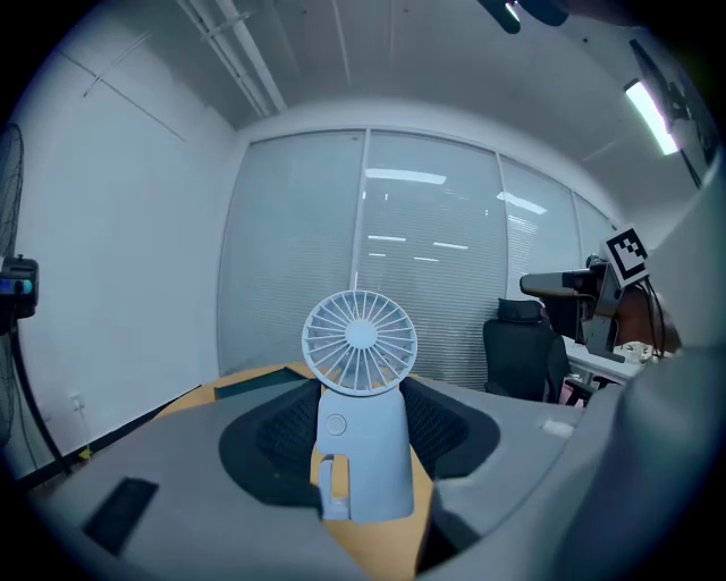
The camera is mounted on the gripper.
**Which lies at a shorter distance from the camera: the surface at column 506, row 314 or the surface at column 332, row 170?**
The surface at column 506, row 314.

**Length of the straight line joining the surface at column 332, row 170 and the surface at column 506, row 314? Round it.**
About 156 cm.

**The surface at column 374, row 218 is how far from the camera? Round it.**
About 109 cm.

